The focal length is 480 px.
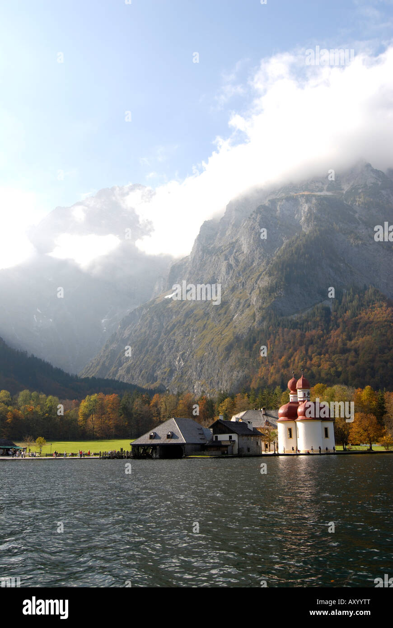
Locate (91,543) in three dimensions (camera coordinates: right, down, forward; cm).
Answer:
(-531, 1159, 2428)

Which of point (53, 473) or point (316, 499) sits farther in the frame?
point (53, 473)

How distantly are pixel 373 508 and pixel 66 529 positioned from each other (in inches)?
787

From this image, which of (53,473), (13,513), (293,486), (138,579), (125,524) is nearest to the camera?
(138,579)

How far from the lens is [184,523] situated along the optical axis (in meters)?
28.3

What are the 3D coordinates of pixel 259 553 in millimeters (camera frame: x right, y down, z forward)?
(2801, 10653, 21344)

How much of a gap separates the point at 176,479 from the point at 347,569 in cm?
3934

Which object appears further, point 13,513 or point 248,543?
point 13,513

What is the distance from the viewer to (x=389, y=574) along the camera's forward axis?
18.4m

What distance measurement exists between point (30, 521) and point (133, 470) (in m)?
46.0

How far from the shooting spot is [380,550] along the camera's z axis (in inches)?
847

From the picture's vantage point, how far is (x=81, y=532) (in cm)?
2680

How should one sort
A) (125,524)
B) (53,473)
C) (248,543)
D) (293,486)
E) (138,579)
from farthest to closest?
1. (53,473)
2. (293,486)
3. (125,524)
4. (248,543)
5. (138,579)

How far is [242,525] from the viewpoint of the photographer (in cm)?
2712

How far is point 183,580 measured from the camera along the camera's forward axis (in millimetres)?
18078

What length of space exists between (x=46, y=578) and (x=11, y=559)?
3964 millimetres

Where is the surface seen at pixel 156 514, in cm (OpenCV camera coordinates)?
(-267, 1326, 3170)

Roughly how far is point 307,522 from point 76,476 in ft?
144

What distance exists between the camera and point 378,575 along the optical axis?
18.3m

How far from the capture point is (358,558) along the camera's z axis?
67.2 ft

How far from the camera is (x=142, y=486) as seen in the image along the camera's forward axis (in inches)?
1953

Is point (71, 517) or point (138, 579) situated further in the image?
point (71, 517)

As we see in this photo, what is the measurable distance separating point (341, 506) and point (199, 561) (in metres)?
16.7
